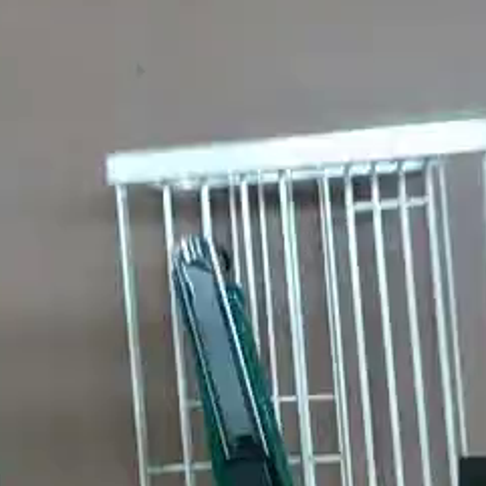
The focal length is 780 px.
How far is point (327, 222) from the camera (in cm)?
51.7
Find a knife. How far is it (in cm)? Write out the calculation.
Pixel: (234, 412)
Endpoints: (204, 425), (273, 409)
Apparent size = √((273 − 204)² + (425 − 409)²) = 71 px
Actual size ≈ 3.9 cm
Depth = focal length × actual size / apparent size = 780 × 3.9 / 71 = 42.8 cm
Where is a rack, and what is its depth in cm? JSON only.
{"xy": [309, 158], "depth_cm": 34.8}
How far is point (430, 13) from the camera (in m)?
0.524
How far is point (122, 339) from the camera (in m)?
0.527
